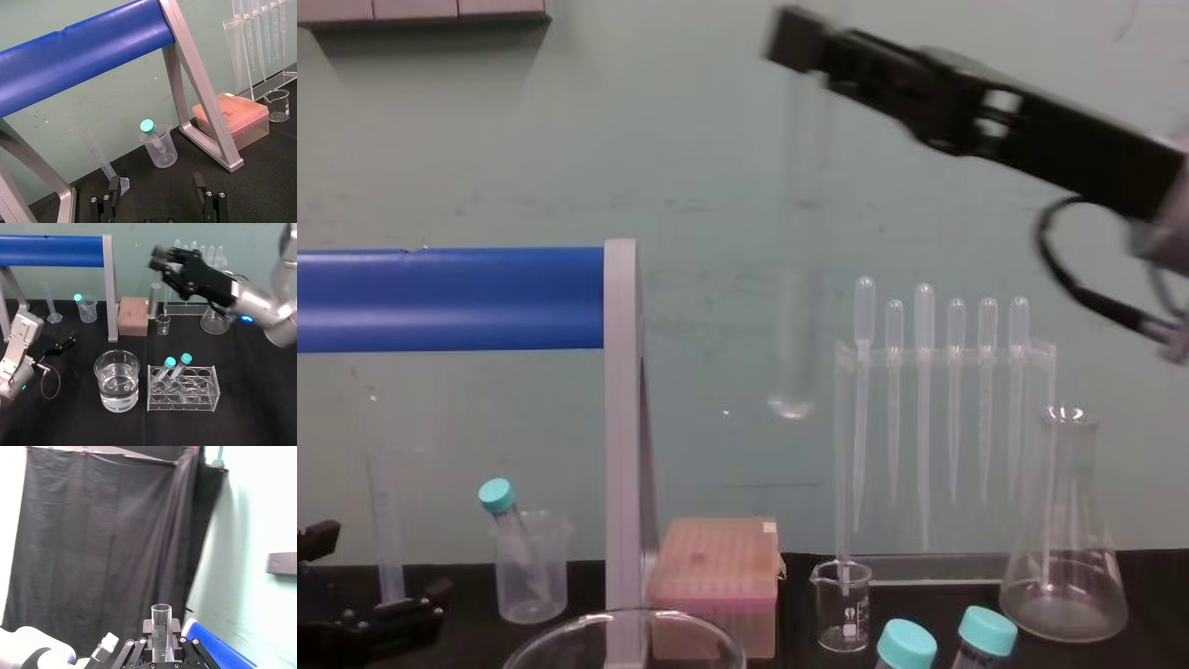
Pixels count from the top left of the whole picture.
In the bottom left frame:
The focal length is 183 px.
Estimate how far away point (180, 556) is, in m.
1.000
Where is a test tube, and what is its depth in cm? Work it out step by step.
Position in the image: (161, 614)
Endpoints: (151, 633), (172, 632)
Apparent size = √((172 - 151)² + (633 - 632)²) = 21 px
True size ≈ 1.7 cm
Depth = focal length · true size / apparent size = 183 · 1.7 / 21 = 14.8 cm
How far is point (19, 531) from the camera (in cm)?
124.8
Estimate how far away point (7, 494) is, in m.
1.280
